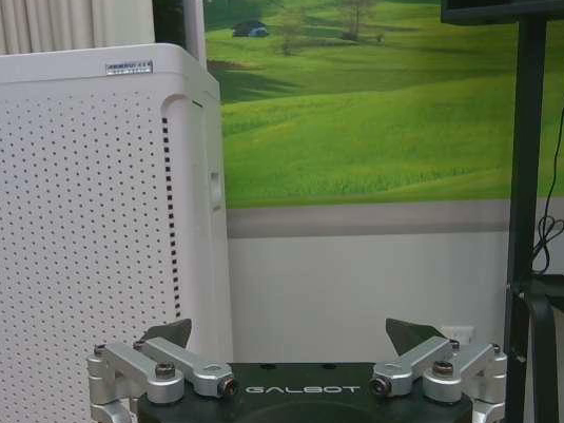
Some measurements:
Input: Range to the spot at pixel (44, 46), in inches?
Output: Around 38 in.
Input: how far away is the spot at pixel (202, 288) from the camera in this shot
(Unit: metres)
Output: Its depth is about 0.67 m.
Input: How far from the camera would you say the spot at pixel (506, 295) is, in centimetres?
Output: Looks like 102 cm.
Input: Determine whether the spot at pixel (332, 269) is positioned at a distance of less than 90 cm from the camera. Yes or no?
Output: no
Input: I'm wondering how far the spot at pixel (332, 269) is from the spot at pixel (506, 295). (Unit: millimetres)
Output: Just about 433 mm.
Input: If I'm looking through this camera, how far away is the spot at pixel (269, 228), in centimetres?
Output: 114 cm or so.
